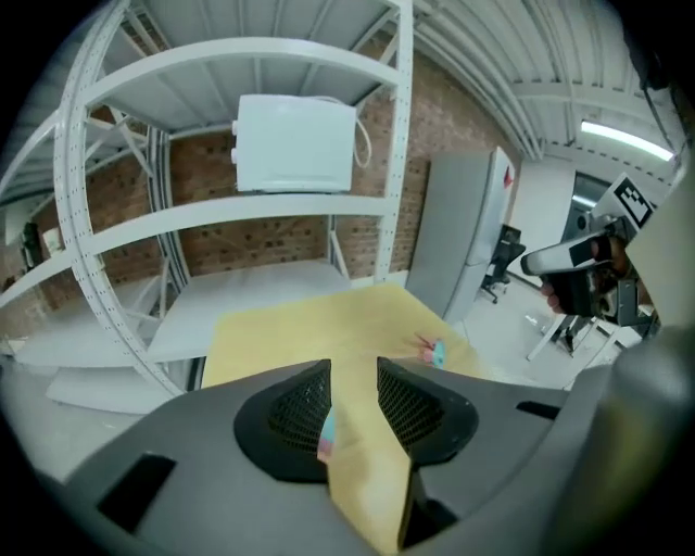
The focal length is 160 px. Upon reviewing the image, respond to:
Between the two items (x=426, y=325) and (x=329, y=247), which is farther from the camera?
(x=329, y=247)

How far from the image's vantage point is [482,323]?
152.7cm

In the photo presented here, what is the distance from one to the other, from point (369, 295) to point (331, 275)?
1.493ft

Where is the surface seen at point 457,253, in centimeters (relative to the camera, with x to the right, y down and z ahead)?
(79.6, -19.0, 113.0)

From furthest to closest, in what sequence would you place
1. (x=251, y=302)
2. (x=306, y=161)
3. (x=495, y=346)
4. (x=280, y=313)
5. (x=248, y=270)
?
(x=495, y=346) > (x=248, y=270) > (x=251, y=302) > (x=280, y=313) > (x=306, y=161)

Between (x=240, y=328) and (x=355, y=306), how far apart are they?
0.33 meters

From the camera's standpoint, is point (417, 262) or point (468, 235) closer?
point (468, 235)

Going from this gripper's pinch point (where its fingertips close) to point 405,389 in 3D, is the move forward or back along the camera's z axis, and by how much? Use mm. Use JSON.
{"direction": "back", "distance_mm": 40}

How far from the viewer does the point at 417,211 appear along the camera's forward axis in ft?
4.62

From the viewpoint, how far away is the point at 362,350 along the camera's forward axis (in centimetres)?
34.9

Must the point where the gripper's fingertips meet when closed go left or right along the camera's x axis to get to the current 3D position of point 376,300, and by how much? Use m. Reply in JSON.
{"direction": "right", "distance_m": 0.065}

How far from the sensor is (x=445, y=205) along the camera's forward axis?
112.7 cm

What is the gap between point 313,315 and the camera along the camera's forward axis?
0.44 meters

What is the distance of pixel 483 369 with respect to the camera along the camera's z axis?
11.39 inches

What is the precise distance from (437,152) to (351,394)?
1.82 metres

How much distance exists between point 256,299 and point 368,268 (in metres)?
0.98

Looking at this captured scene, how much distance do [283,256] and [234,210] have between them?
0.79 meters

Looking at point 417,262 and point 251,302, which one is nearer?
point 251,302

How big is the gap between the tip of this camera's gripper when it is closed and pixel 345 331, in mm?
300

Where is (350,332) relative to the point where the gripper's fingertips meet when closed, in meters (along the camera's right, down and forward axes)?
(-0.016, 0.082, 0.284)

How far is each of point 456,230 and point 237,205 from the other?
132.0 cm

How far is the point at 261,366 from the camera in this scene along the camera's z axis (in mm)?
294

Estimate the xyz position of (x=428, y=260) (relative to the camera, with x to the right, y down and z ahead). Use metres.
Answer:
(0.669, -0.163, 1.391)

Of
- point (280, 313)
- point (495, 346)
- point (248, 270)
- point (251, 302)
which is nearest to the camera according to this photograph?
point (280, 313)

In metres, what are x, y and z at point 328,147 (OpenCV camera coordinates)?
(-0.065, -0.341, 0.358)

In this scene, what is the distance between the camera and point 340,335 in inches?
15.26

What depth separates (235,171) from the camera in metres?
0.70
